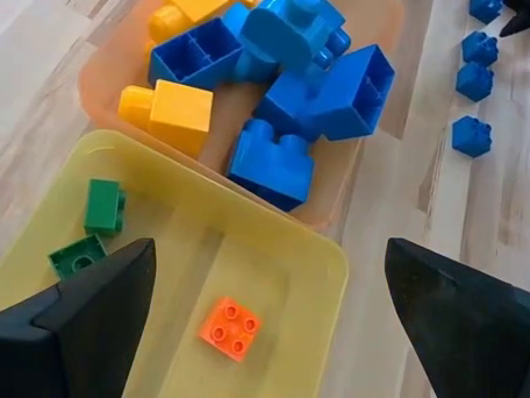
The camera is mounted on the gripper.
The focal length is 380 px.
The distance from the fingertips to the tiny blue block at (471, 130) is 371 mm.
Along the tool axis, the small green block at (106, 196) sits beyond the tool tip by 129 mm.
To line up with the small green block at (106, 196), the gripper must shift left.
